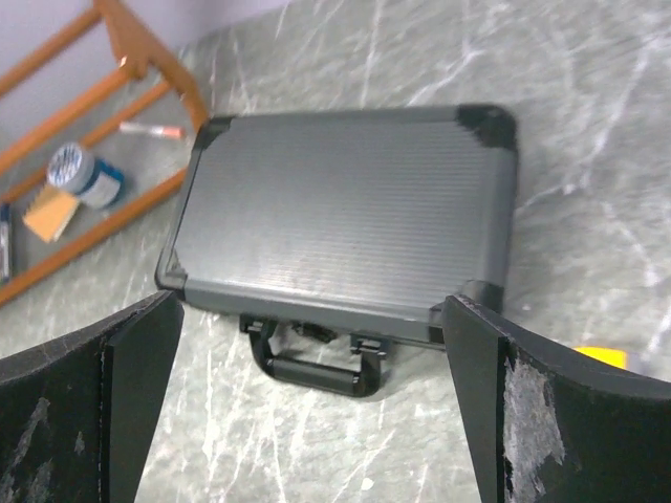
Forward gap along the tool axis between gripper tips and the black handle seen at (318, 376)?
4.2 in

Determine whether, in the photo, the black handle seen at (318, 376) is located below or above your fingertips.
below

